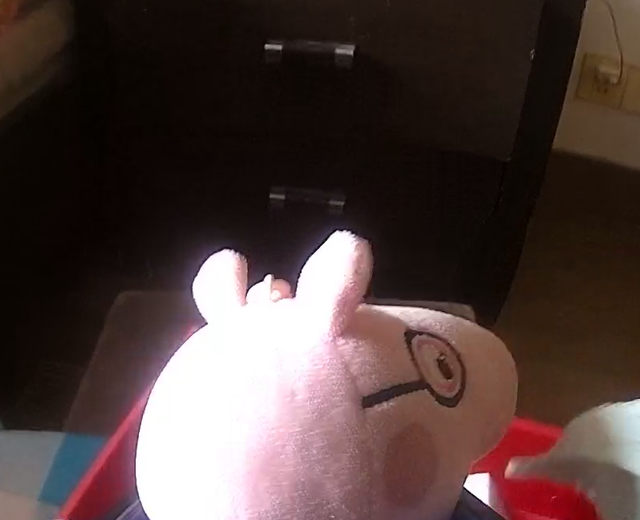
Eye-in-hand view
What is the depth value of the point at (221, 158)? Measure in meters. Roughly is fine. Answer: 0.70 m
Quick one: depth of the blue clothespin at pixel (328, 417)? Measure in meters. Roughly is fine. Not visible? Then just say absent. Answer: absent
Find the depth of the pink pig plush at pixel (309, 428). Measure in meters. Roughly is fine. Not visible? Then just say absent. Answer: 0.10 m
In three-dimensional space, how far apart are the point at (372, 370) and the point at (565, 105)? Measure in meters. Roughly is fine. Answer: 1.02 m
